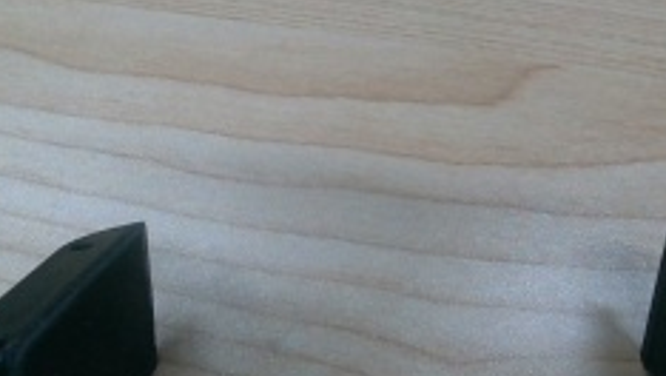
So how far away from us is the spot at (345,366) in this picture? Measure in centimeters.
Maybe 13.0 cm.
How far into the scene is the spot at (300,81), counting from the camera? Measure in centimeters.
That's 16.2 cm.
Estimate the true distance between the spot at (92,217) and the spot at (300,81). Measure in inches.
Estimated: 2.4 in.
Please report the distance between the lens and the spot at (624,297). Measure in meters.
Its depth is about 0.134 m.
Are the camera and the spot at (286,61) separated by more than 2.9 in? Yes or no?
yes
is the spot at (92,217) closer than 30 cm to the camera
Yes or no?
yes
